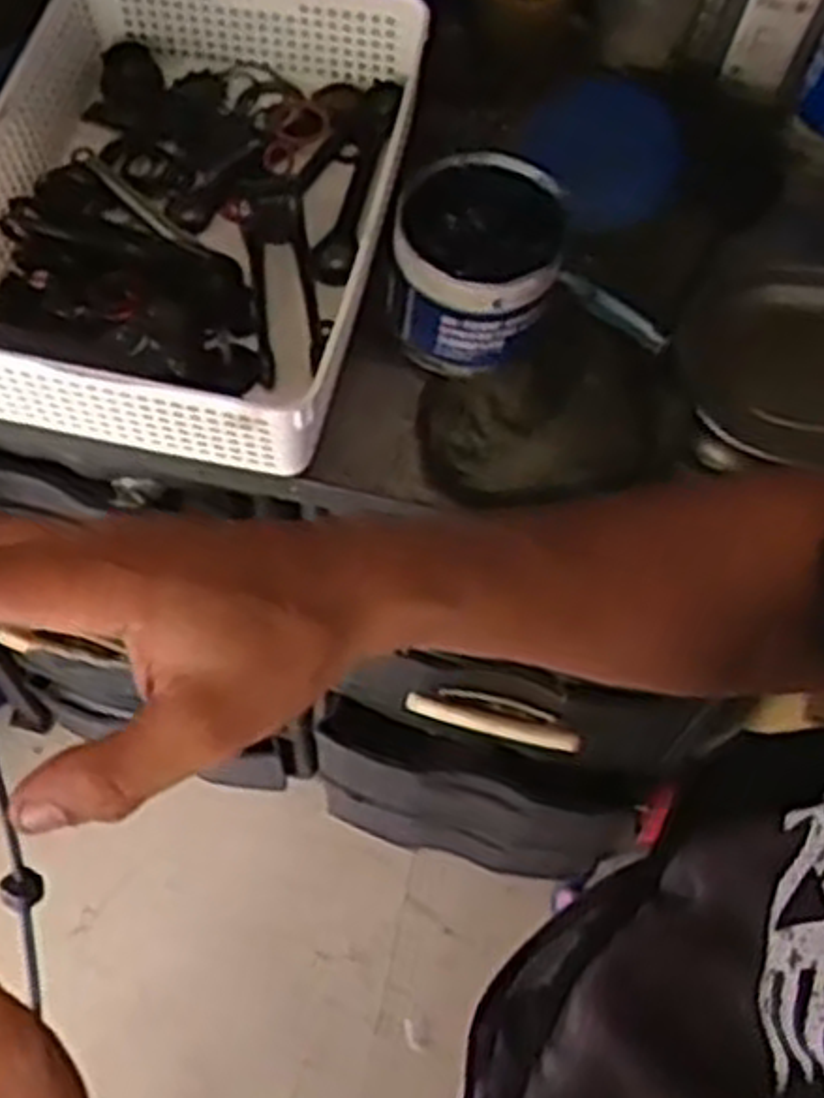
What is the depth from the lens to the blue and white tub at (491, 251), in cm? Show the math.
Opposite edges: (473, 152), (473, 375)
Real size across the view ≈ 13.6 cm
Size in the image = 375 - 152 = 223 px
Focal length ≈ 1270 px
Depth = focal length * real size / size in the image = 1270 * 13.6 / 223 = 77.5 cm
